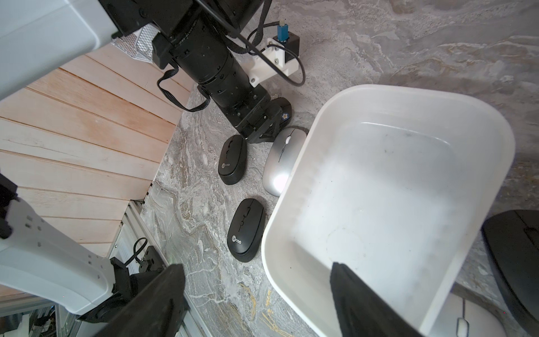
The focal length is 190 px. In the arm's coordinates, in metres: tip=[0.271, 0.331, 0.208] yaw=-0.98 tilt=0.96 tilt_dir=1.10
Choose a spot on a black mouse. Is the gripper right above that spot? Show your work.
Black mouse: pixel (244, 238)
Going straight down, the gripper lands at: (344, 252)
Error right in the picture ≈ -0.142 m
Error up in the picture ≈ 0.015 m
Picture right, in the arm's axes = (cos(yaw), sin(yaw)) = (cos(-0.98), sin(-0.98)) = (0.557, -0.830)
Picture up, in the arm's axes = (-sin(yaw), cos(yaw)) = (0.830, 0.557)
Move = error right × picture right + error up × picture up = -0.142 × (0.557, -0.830) + 0.015 × (0.830, 0.557) = (-0.067, 0.126) m
Goal = tip + move = (0.271, 0.331) + (-0.067, 0.126) = (0.204, 0.457) m
Distance to move = √((-0.067)² + 0.126²) = 0.143 m
Lined up (within 0.02 m)? 0.143 ≥ 0.02, so no
